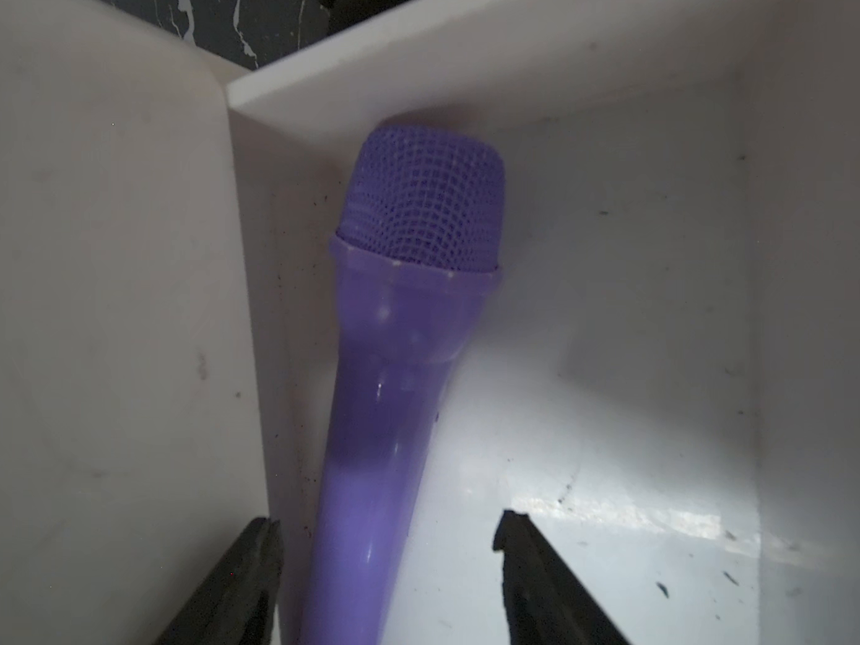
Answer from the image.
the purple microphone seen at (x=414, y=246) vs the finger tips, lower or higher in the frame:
Higher.
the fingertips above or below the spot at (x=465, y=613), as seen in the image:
Above.
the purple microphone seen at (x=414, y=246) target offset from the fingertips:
Right by 0.00 meters, up by 0.05 meters, forward by 0.04 meters.
